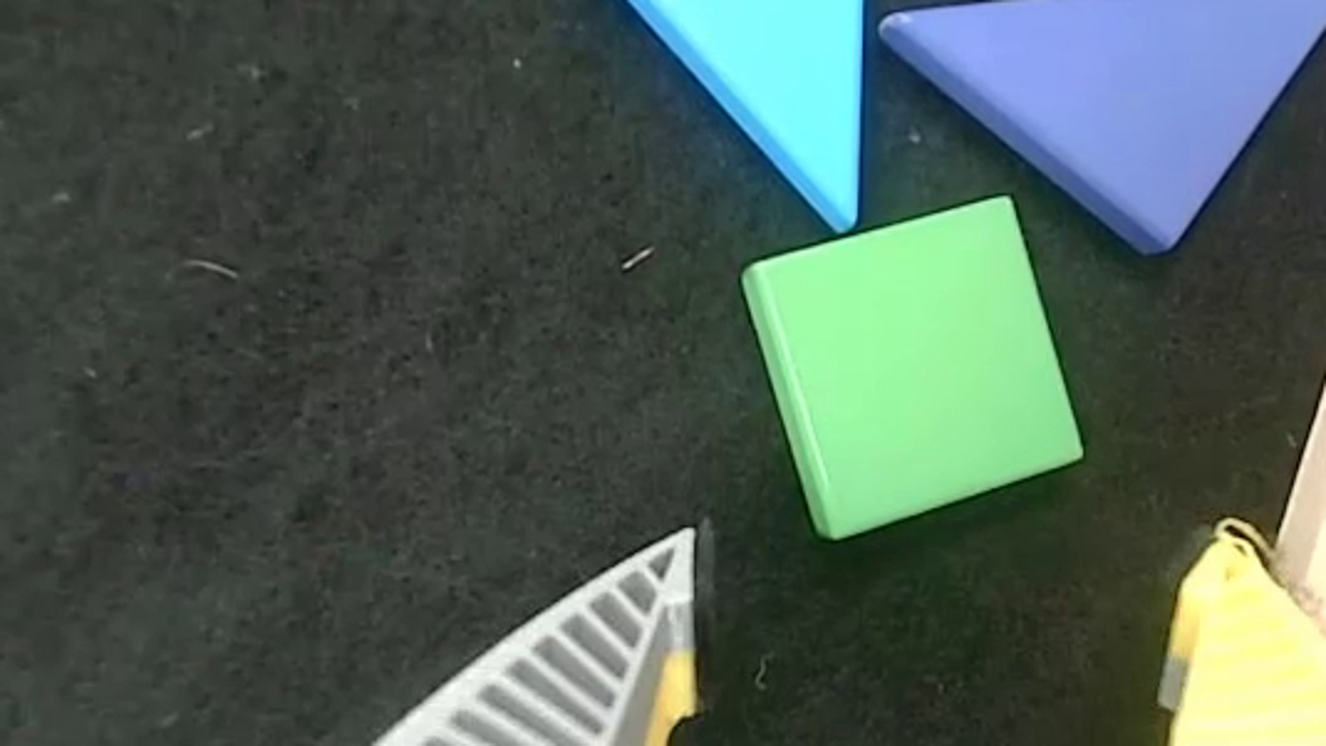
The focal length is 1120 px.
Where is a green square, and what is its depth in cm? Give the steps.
Position in the image: (915, 368)
Edge pixels: (873, 228), (951, 502)
Apparent span = sqrt((951 - 873)^2 + (502 - 228)^2) = 285 px
Physical span: about 3.5 cm
Depth = focal length * physical span / apparent span = 1120 * 3.5 / 285 = 13.8 cm
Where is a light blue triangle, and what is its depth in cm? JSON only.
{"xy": [757, 35], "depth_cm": 13.6}
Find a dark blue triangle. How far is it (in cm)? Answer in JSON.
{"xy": [1128, 75], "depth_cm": 14.4}
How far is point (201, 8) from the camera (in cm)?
13.4
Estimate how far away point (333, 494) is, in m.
0.136
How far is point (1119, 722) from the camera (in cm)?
15.2
